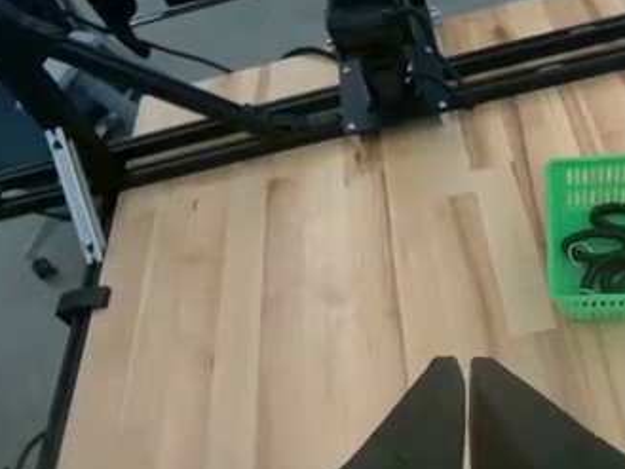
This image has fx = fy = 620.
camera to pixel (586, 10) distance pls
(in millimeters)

747mm

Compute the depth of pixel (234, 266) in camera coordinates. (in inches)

26.6in

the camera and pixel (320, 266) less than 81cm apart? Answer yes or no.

yes

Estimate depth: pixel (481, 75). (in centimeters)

72.9cm

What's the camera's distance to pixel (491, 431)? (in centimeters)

7.9cm

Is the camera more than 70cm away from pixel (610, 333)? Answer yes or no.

no

